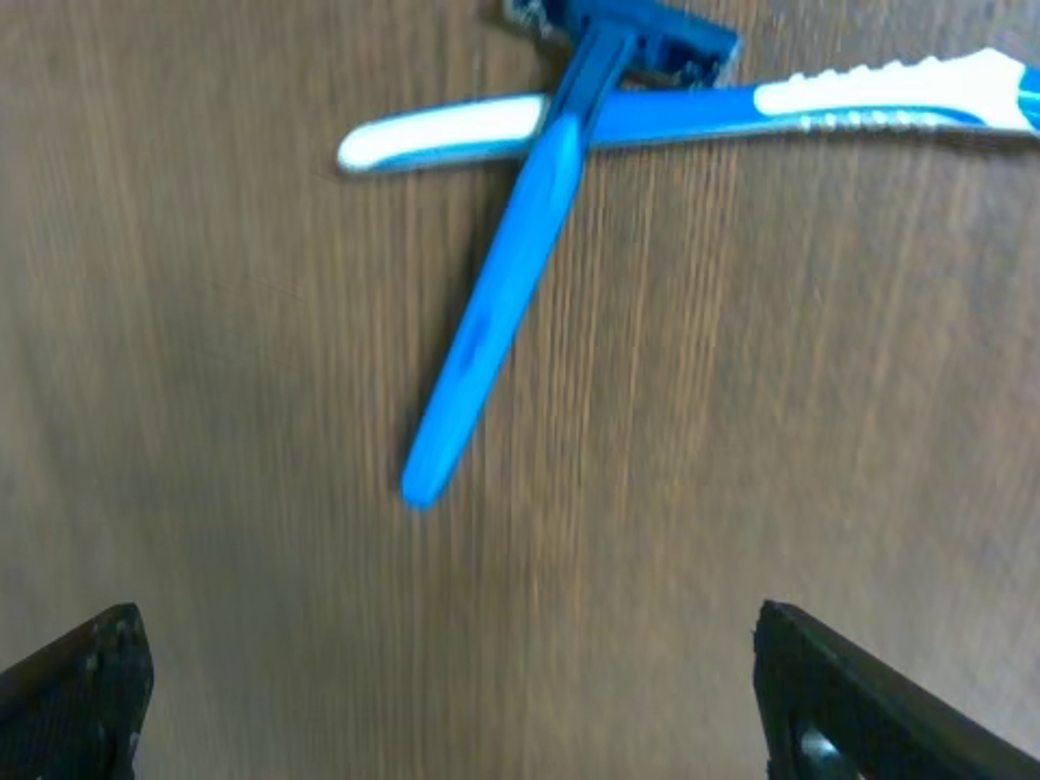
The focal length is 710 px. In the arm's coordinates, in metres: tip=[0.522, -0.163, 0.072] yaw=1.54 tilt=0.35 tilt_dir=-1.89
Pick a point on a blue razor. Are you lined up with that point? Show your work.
Blue razor: pixel (488, 326)
Spot straight below the gripper: (547, 432)
Gap right in the image ~ -0.011 m
Gap up in the image ~ 0.029 m
Image right, in the arm's axes = (cos(yaw), sin(yaw)) = (cos(1.54), sin(1.54)) = (0.031, 1.000)
Image up, in the arm's axes = (-sin(yaw), cos(yaw)) = (-1.000, 0.031)
Move = gap right * image right + gap up * image up = -0.011 * (0.031, 1.000) + 0.029 * (-1.000, 0.031) = (-0.029, -0.010) m
Target = tip + move = (0.522, -0.163) + (-0.029, -0.010) = (0.493, -0.173) m
Distance to move = sqrt((-0.029)**2 + (-0.010)**2) = 0.031 m
Lined up (within 0.02 m)? 0.031 >= 0.02, so no
